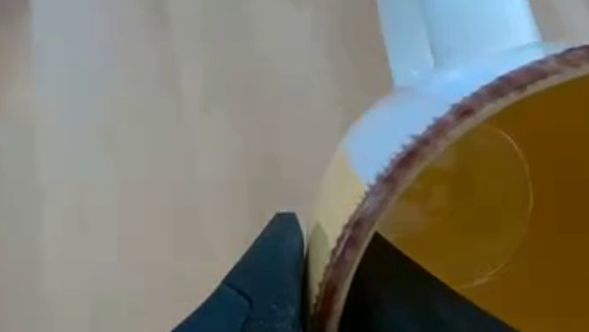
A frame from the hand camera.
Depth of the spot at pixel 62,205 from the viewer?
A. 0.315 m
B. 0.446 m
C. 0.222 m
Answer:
A.
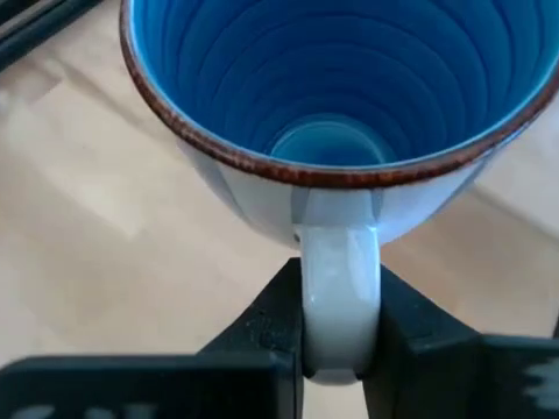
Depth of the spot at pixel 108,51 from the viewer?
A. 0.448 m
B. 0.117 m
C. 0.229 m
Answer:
A.
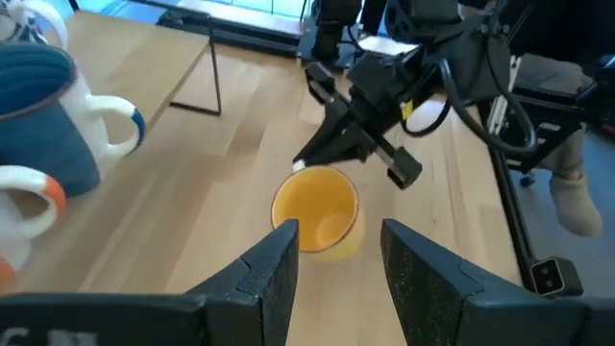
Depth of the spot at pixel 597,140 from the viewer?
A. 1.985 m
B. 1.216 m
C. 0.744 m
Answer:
A.
